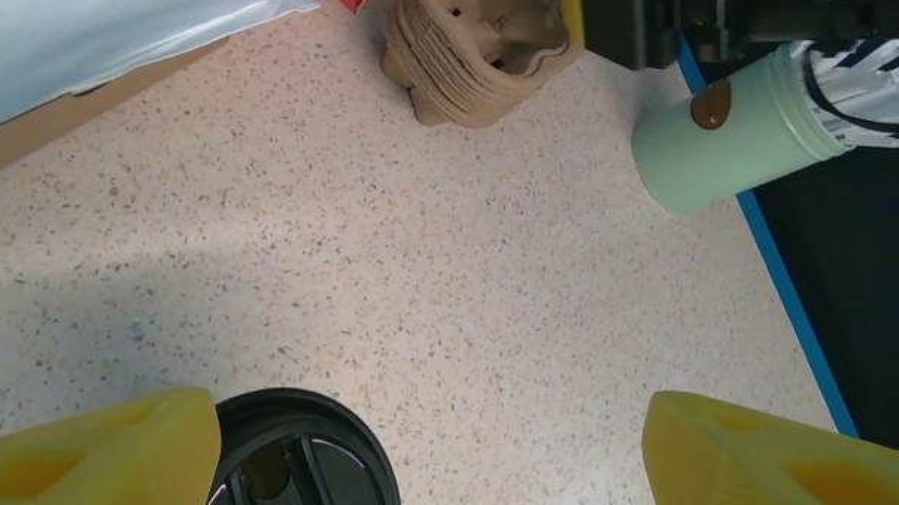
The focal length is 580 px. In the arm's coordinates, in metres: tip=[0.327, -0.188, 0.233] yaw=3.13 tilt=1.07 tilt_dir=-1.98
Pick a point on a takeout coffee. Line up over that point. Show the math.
Takeout coffee: at (295, 483)
Spot straight below the gripper: (235, 451)
Offset right in the picture ≈ 0.022 m
Offset up in the picture ≈ -0.008 m
Picture right, in the arm's axes = (cos(yaw), sin(yaw)) = (cos(3.13), sin(3.13)) = (-1.000, 0.012)
Picture up, in the arm's axes = (-sin(yaw), cos(yaw)) = (-0.012, -1.000)
Move = offset right × picture right + offset up × picture up = 0.022 × (-1.000, 0.012) + (-0.008) × (-0.012, -1.000) = (-0.022, 0.008) m
Target = tip + move = (0.327, -0.188) + (-0.022, 0.008) = (0.305, -0.180) m
Distance to move = √((-0.022)² + 0.008²) = 0.023 m
Already lined up (within 0.02 m)? 0.023 ≥ 0.02, so no
